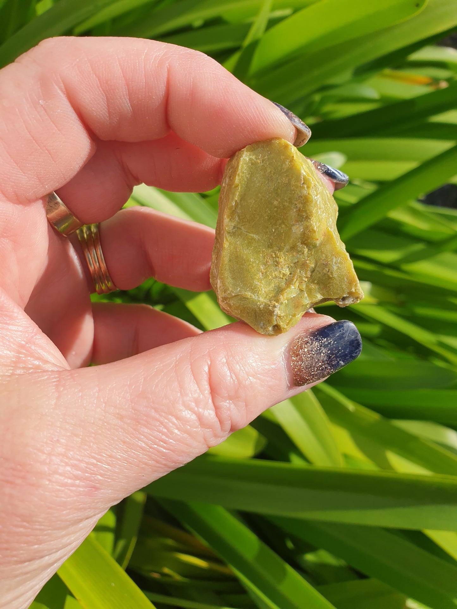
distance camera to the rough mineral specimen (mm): 119
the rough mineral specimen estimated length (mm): 36
